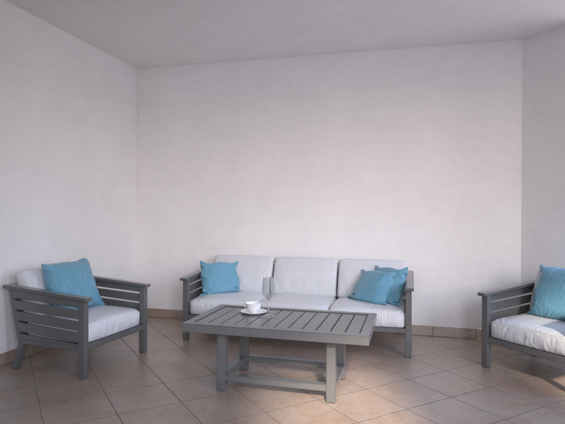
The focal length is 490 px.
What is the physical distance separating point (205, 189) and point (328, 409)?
309 cm

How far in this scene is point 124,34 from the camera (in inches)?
182

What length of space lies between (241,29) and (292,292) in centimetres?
256

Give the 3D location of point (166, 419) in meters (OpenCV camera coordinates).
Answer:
(-0.69, 1.23, 2.90)

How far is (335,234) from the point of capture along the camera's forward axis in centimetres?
514

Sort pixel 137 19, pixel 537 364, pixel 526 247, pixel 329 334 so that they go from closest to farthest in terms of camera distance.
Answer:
pixel 329 334
pixel 537 364
pixel 137 19
pixel 526 247

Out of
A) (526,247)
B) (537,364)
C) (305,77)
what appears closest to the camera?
(537,364)

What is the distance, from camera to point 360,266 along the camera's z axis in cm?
485

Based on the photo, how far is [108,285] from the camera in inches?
174

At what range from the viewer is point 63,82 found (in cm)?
454

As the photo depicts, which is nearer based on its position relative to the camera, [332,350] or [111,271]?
[332,350]

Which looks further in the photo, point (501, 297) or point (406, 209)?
point (406, 209)

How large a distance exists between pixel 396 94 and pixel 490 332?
8.08 ft

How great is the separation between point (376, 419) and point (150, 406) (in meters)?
1.41

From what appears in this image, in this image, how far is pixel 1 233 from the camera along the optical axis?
3867 millimetres

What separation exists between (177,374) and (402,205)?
2699mm

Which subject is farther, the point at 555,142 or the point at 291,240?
the point at 291,240

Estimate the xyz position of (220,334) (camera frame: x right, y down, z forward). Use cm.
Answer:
(-43, 84, 337)

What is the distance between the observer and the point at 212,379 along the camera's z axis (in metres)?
3.60

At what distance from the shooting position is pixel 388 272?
4495 mm

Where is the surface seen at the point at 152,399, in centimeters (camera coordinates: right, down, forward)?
(-85, 123, 321)

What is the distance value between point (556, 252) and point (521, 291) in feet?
1.85

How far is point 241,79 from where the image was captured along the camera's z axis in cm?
541
